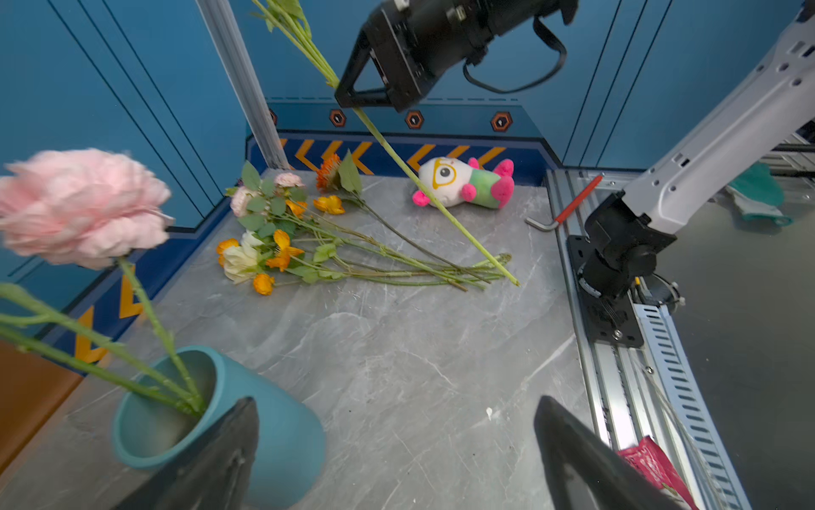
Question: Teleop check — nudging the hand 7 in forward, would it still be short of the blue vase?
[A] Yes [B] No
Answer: B

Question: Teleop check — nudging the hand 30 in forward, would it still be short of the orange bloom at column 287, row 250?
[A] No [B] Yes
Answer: A

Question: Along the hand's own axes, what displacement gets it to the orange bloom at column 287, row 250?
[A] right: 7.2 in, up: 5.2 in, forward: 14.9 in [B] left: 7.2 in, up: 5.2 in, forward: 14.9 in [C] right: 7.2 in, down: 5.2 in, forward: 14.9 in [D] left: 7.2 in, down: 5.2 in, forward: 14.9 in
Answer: D

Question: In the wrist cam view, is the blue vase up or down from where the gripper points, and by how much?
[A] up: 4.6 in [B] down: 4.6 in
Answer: B

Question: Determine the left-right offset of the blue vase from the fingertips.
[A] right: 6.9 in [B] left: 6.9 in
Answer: B

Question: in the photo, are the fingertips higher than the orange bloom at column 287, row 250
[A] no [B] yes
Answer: A

